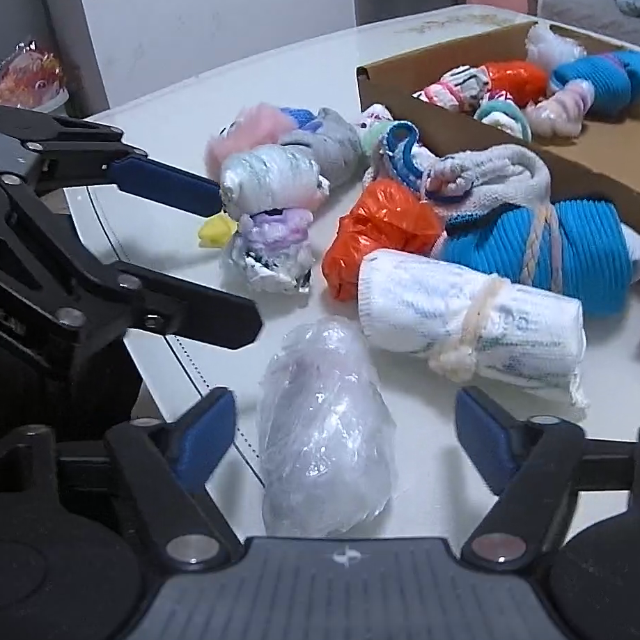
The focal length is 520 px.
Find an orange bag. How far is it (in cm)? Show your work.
Pixel: (389, 216)
Edges: (334, 298), (416, 196)
Apparent size = √((416 − 334)² + (298 − 196)²) = 131 px
True size ≈ 5.6 cm
Distance from the camera = focal length × true size ÷ apparent size = 520 × 5.6 ÷ 131 = 22.2 cm
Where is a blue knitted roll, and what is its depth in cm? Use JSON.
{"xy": [621, 74], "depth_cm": 32.3}
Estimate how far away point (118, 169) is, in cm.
21.9
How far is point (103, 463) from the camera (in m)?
0.08
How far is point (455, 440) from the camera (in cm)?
17.4
